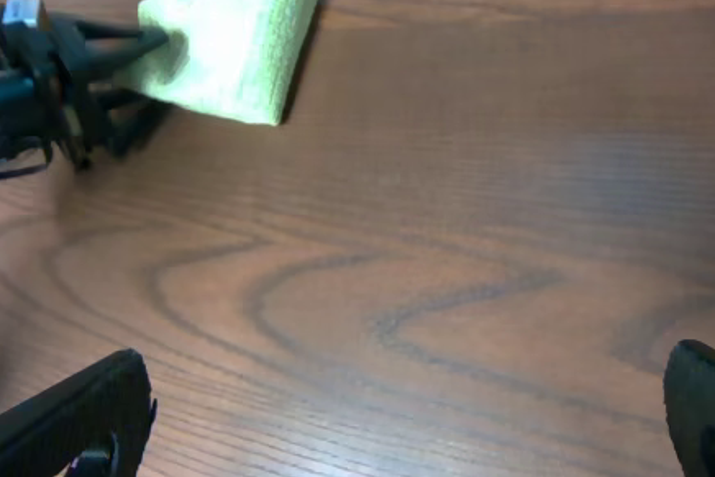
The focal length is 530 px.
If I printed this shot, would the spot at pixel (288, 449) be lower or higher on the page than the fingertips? Lower.
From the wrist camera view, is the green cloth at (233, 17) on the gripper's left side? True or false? True.
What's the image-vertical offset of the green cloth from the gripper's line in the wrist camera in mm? Up: 25 mm.
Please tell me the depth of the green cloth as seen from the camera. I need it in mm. 408 mm.
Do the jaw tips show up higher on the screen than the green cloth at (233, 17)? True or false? False.
